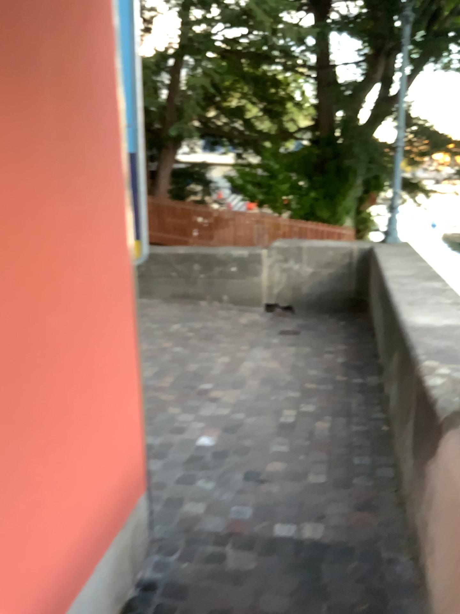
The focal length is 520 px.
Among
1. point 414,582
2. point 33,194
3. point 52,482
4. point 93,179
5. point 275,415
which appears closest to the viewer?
point 33,194

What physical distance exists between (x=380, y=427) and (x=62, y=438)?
2136 mm

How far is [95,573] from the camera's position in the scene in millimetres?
1574

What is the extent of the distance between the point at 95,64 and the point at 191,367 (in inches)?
113

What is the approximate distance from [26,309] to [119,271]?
0.54m

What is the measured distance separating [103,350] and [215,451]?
54.9 inches

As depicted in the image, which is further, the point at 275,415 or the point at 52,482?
the point at 275,415

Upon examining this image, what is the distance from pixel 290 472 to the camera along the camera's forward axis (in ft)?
8.38

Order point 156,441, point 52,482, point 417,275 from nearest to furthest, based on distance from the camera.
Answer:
point 52,482, point 156,441, point 417,275

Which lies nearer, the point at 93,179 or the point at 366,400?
the point at 93,179

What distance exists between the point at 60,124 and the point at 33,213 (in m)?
0.26

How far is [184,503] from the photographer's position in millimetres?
2305

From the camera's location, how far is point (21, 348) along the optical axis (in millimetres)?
1150

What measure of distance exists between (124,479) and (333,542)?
0.89 meters

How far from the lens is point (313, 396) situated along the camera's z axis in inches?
138

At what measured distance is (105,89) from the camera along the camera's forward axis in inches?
59.1

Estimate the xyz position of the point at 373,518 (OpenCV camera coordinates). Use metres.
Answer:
(0.61, 0.92, 2.19)

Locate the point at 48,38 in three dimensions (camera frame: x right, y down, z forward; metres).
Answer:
(-0.43, -0.62, 1.21)

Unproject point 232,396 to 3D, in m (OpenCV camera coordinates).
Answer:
(0.02, 0.65, 3.51)

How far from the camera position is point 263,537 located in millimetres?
2084

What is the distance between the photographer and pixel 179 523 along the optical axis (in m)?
2.18

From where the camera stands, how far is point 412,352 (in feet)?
7.23

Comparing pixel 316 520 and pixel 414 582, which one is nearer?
pixel 414 582
